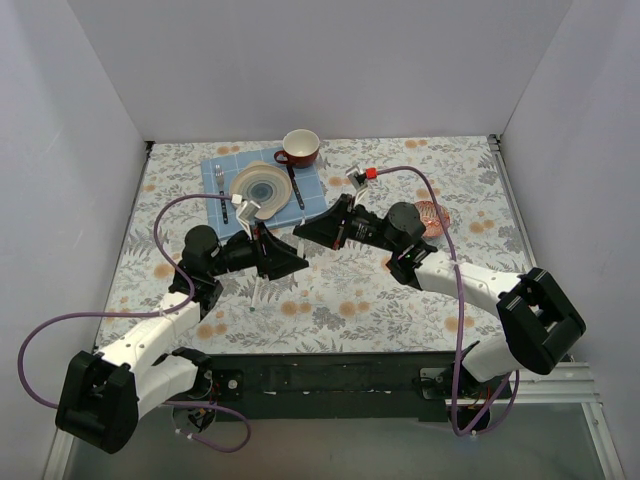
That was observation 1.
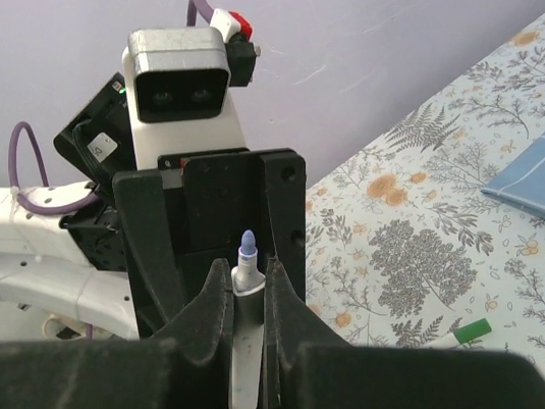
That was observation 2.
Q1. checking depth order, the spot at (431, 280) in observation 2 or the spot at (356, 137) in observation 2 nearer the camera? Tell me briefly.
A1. The spot at (431, 280) in observation 2 is in front.

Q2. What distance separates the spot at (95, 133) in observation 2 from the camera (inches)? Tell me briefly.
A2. Roughly 9.7in.

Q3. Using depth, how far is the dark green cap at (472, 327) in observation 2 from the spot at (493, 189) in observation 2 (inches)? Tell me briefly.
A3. That's roughly 6.4in.

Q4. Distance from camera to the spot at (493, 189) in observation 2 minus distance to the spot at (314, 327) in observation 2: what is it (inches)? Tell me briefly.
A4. Close to 14.1in.

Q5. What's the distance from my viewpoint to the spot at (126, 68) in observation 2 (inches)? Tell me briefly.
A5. 7.2in from the camera.

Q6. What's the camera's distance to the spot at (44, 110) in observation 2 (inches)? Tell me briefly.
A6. Approximately 24.3in.

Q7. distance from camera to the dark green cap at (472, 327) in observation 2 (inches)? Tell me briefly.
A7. I'd estimate 14.2in.

